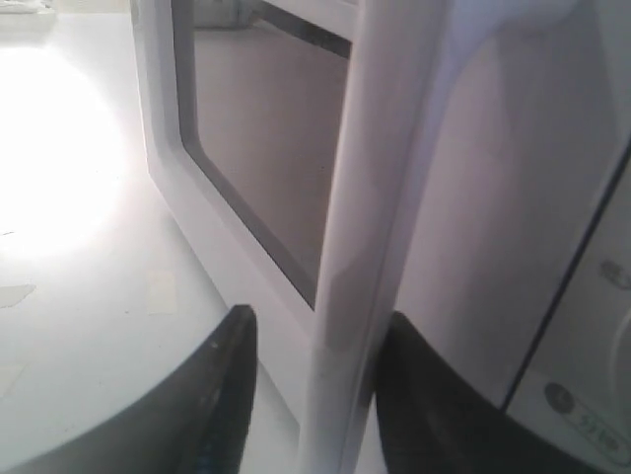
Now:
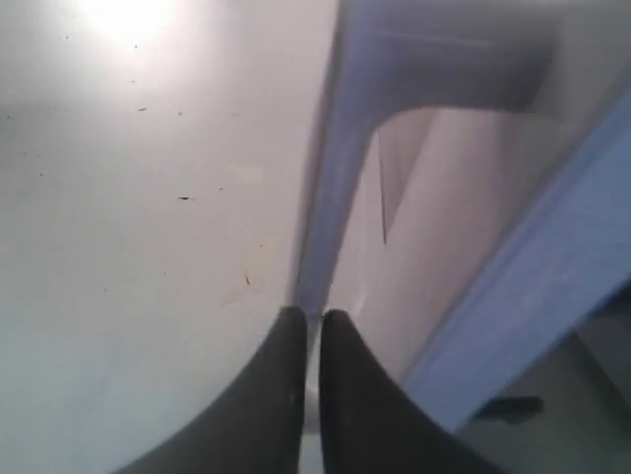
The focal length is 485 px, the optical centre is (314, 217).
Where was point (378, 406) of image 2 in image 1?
on the gripper
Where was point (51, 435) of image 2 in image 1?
out of view
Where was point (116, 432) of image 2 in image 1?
out of view
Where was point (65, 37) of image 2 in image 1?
out of view
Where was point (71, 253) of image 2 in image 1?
out of view
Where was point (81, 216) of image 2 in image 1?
out of view
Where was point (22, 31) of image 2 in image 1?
out of view
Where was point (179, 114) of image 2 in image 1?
out of view
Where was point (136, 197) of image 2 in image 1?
out of view
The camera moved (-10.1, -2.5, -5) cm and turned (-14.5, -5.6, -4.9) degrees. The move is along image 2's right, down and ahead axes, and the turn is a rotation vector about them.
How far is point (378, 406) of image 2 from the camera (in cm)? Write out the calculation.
Same point in image 1: it moves with the camera, so can't triangulate
Depth ≈ 7.7 cm
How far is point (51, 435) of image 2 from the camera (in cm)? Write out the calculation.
Same point in image 1: out of view, so can't triangulate
Depth ≈ 24.2 cm
